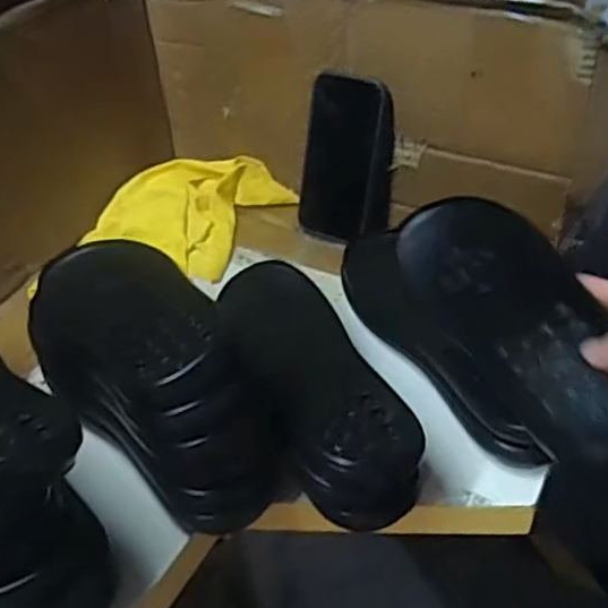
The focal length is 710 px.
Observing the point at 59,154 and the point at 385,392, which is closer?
the point at 385,392

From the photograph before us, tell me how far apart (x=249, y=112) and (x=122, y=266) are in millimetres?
304

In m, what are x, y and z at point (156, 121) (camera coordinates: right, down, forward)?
(-0.176, -0.218, 0.844)

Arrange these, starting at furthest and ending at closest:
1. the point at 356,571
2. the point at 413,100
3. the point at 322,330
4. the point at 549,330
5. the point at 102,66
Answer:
the point at 356,571
the point at 102,66
the point at 413,100
the point at 322,330
the point at 549,330

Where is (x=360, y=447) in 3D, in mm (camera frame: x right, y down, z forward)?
(37, 95, 465)

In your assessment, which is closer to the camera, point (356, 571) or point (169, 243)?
point (169, 243)

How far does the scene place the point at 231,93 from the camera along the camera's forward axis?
2.584 ft

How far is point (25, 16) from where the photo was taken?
65.4 cm

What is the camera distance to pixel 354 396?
51.0 centimetres

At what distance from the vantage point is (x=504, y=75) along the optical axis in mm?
625

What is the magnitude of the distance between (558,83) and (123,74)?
458mm

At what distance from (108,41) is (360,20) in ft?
0.90

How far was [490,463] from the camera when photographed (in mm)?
527

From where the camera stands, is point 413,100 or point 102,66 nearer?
point 413,100

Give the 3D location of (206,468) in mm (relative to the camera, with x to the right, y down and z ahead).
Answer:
(-64, 109, 467)

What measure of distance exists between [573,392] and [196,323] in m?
0.24

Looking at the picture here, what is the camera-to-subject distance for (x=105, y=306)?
0.53m

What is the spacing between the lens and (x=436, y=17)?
624mm

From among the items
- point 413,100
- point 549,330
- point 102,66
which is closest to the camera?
point 549,330

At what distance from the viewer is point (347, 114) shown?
70.4 centimetres

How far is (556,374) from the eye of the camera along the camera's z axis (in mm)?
452

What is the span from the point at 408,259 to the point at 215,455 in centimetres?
23.1

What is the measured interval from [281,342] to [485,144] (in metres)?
0.28
